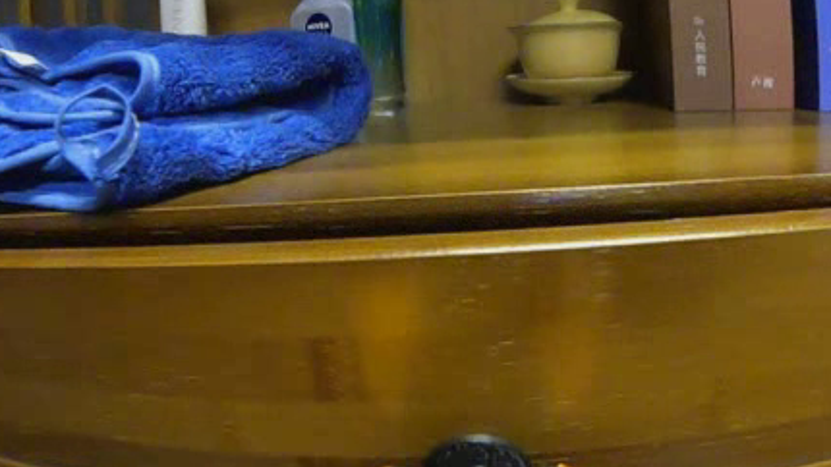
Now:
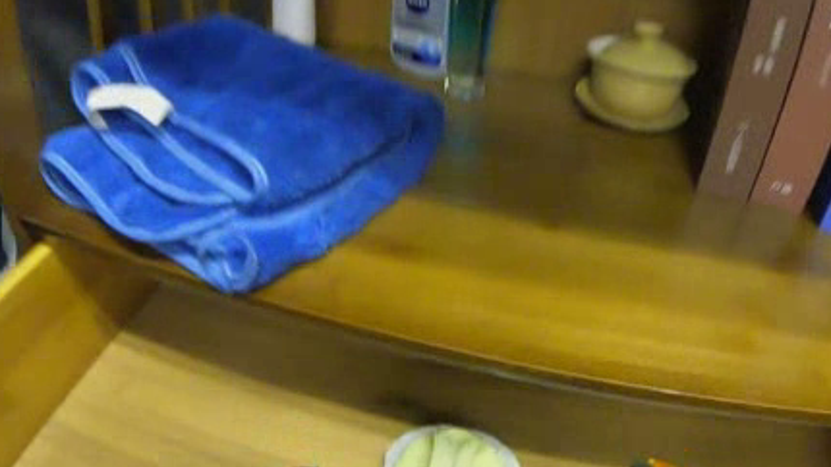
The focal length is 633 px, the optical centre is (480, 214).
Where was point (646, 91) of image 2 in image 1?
[581, 44]
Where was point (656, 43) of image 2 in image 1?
[576, 8]
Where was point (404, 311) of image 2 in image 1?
[367, 192]
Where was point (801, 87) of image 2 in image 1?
out of view
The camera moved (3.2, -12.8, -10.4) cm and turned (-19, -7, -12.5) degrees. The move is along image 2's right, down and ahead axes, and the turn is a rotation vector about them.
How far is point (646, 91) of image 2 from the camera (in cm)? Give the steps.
Match in image 1: (581, 44)
Lens distortion: too large to triangulate
Estimated depth: about 43.8 cm
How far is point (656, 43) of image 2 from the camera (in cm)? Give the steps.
Match in image 1: (576, 8)
Lens distortion: too large to triangulate
Estimated depth: about 44.5 cm
